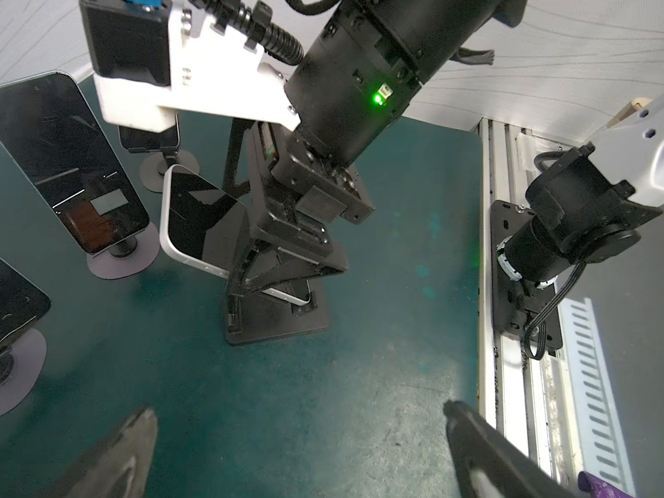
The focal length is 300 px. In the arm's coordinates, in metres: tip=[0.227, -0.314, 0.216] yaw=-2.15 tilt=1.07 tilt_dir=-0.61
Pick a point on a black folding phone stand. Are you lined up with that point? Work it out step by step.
Black folding phone stand: at (1, 386)
Spot straight below the gripper: (285, 455)
Gap right in the image ≈ -0.270 m
Gap up in the image ≈ 0.053 m
Image right, in the arm's axes = (cos(yaw), sin(yaw)) = (cos(-2.15), sin(-2.15)) = (-0.547, -0.837)
Image up, in the arm's axes = (-sin(yaw), cos(yaw)) = (0.837, -0.547)
Move = gap right × image right + gap up × image up = -0.270 × (-0.547, -0.837) + 0.053 × (0.837, -0.547) = (0.192, 0.197) m
New position = tip + move = (0.227, -0.314) + (0.192, 0.197) = (0.419, -0.117) m
Distance to move = √(0.192² + 0.197²) = 0.275 m
Lined up (within 0.02 m)? 0.275 ≥ 0.02, so no
